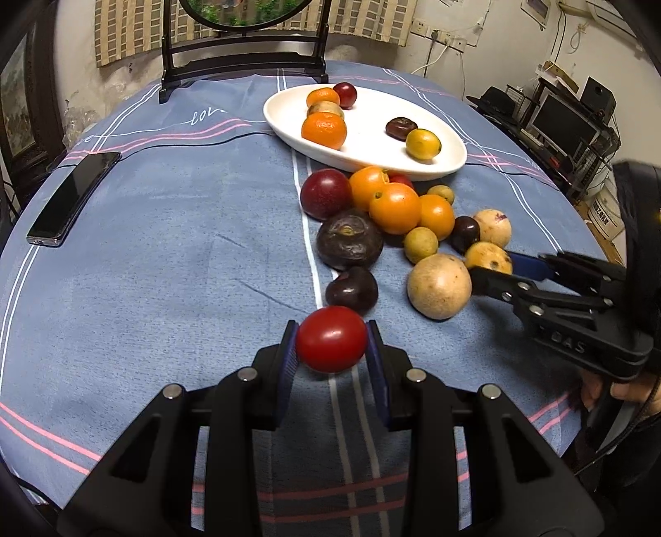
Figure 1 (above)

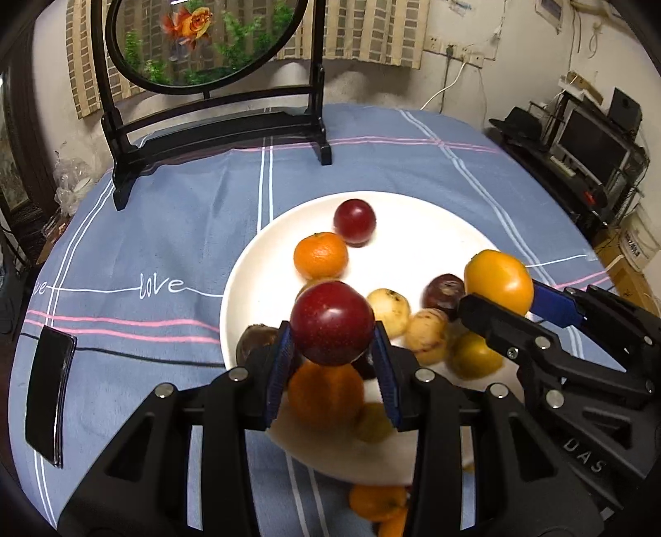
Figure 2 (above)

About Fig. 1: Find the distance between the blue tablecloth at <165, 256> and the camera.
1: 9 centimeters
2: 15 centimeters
2
